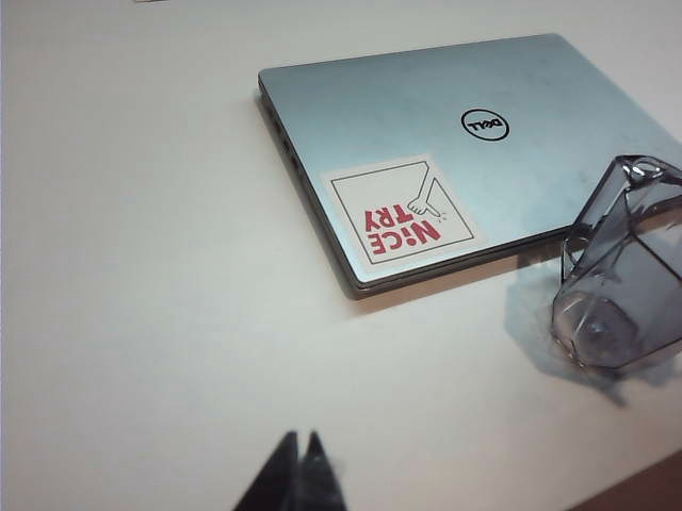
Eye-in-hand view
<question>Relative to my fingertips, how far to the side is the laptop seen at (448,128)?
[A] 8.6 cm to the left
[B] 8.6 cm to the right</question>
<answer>B</answer>
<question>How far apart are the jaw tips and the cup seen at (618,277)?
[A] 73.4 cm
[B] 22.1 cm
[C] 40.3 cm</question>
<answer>B</answer>
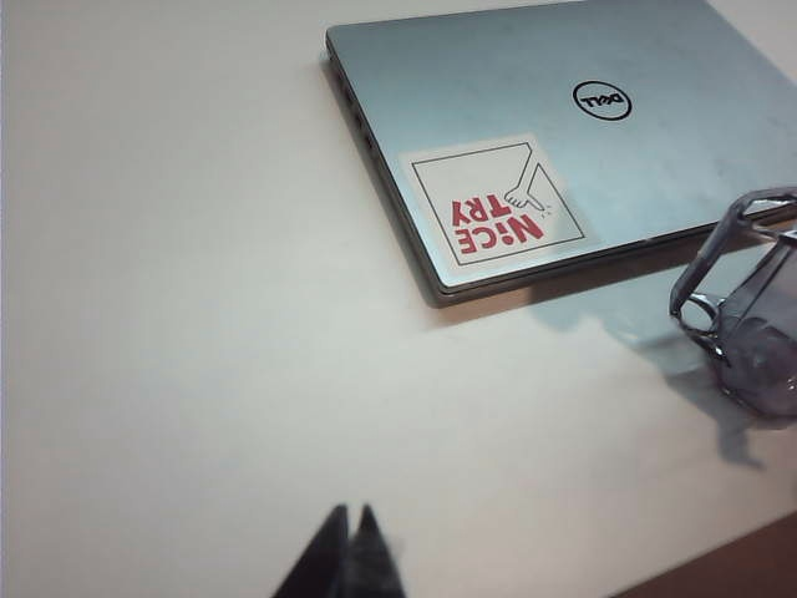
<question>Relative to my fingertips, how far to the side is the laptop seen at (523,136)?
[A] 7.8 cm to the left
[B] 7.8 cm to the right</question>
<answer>B</answer>
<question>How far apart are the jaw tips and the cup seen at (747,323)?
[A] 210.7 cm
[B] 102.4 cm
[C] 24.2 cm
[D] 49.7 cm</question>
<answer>C</answer>
